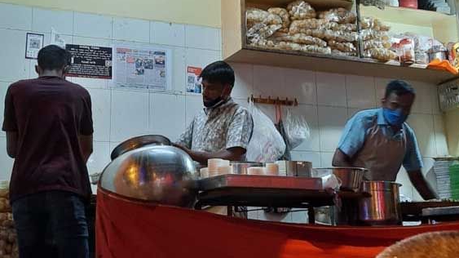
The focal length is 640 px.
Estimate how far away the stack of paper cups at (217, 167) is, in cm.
291.4
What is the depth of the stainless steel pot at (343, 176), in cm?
303.7
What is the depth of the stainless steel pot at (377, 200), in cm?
306.8
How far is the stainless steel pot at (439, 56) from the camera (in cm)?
538.7
